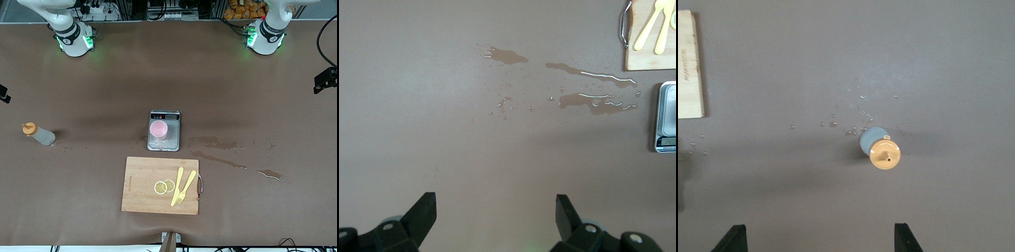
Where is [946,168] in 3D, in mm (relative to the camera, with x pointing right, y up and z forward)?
(238, -103, 601)

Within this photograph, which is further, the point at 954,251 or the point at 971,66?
the point at 954,251

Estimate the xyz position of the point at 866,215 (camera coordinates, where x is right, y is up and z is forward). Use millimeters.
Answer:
(49, -221, 610)

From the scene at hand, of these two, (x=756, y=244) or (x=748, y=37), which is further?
(x=756, y=244)

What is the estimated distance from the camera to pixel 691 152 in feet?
1.959

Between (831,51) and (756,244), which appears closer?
(831,51)

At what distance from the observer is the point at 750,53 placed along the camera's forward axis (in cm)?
57.8

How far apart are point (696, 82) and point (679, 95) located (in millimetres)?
53

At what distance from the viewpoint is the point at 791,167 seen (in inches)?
23.64

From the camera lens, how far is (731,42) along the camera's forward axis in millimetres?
576

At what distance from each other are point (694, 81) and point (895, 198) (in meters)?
0.549

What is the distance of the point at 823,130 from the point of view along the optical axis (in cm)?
59.3

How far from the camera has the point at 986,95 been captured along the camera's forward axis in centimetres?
58.6

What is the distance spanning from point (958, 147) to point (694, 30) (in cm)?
66.8

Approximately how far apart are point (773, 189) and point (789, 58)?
0.319 m

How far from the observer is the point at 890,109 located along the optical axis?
0.589 metres

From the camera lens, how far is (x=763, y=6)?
569 mm

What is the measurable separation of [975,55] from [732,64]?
557 millimetres

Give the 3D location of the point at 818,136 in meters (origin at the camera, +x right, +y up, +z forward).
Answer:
(-0.067, -0.026, 0.594)

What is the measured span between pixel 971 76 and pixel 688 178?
2.370 ft

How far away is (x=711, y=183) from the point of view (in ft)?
1.983
